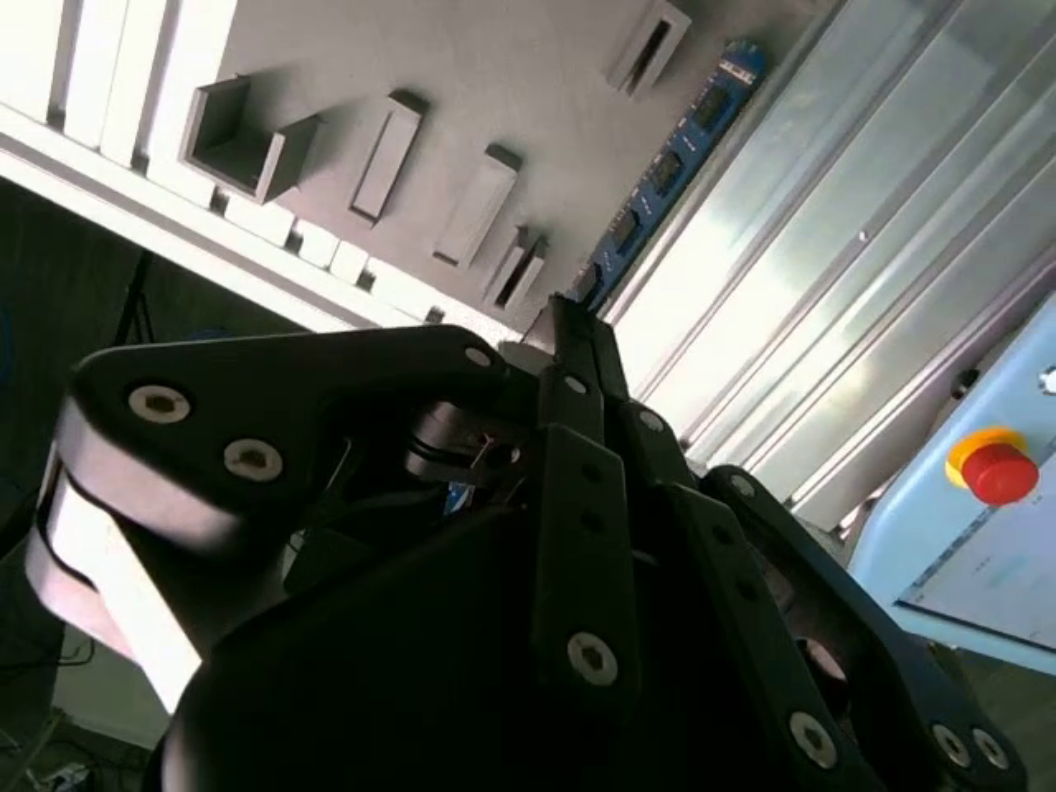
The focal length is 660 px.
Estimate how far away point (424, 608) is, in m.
0.071
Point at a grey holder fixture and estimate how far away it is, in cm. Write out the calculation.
Pixel: (258, 164)
Endpoints: (192, 109), (302, 164)
Apparent size = sqrt((302 - 192)**2 + (164 - 109)**2) = 123 px
Real size ~ 4.8 cm
Distance = focal length * real size / apparent size = 660 * 4.8 / 123 = 25.8 cm
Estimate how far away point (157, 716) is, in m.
1.803
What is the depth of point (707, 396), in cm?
35.8
